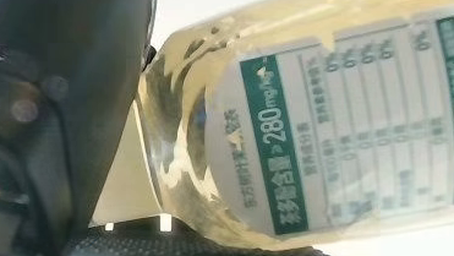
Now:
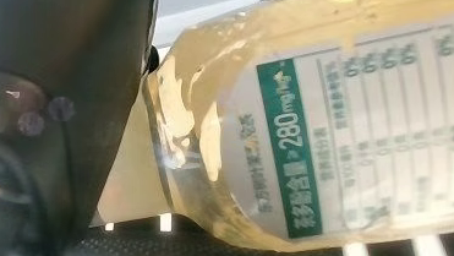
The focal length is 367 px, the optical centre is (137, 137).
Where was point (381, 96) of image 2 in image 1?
moved
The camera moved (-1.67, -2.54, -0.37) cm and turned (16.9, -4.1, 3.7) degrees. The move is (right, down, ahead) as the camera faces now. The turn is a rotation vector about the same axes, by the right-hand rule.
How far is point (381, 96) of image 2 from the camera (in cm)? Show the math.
In image 1: it moved, so can't triangulate
Depth by eye ≈ 7.3 cm
